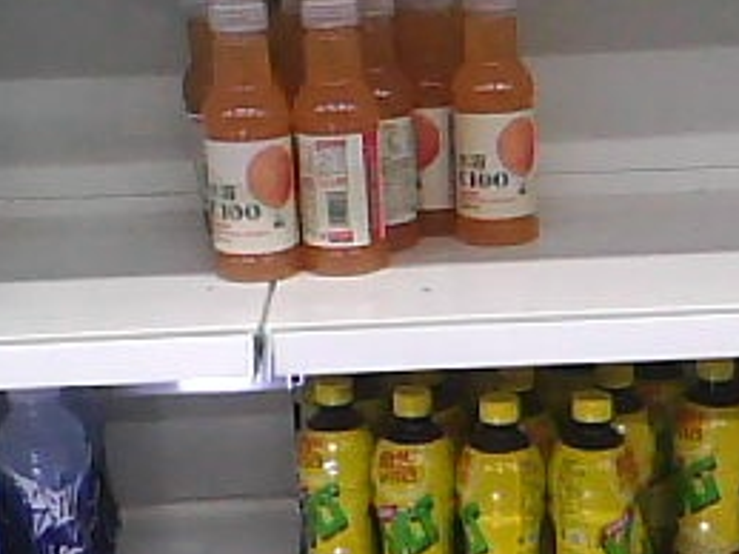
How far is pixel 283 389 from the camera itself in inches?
44.91

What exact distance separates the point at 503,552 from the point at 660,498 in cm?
16.9

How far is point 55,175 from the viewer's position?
108.9cm

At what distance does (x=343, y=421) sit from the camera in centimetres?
93.9

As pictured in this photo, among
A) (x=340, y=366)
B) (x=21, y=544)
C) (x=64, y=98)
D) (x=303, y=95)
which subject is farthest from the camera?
(x=64, y=98)

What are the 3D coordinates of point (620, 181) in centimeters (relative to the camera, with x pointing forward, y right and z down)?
(124.8, 22.1, -8.4)

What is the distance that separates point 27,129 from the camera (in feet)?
3.567

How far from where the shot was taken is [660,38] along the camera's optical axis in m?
1.220

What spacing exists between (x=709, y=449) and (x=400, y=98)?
395 millimetres

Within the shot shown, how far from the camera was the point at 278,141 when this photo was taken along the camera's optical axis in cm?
89.0

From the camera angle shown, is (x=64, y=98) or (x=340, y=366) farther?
(x=64, y=98)

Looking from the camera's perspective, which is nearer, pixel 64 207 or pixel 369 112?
pixel 369 112

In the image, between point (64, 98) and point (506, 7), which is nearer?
point (506, 7)

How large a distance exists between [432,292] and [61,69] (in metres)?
0.332

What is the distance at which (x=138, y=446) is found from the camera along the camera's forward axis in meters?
1.162

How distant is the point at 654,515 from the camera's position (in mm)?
1140

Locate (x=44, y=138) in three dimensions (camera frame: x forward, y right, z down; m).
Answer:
(1.088, -0.246, -0.104)

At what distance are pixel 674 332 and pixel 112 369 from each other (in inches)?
14.26

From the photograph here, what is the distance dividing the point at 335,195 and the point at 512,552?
12.88 inches

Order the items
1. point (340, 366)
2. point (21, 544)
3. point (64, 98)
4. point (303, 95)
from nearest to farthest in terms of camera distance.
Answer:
point (340, 366) → point (303, 95) → point (21, 544) → point (64, 98)

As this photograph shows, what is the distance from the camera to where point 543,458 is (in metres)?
1.045

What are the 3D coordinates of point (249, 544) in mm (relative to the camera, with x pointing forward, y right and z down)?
(1096, -94, 209)

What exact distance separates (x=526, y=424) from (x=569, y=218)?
0.207 meters
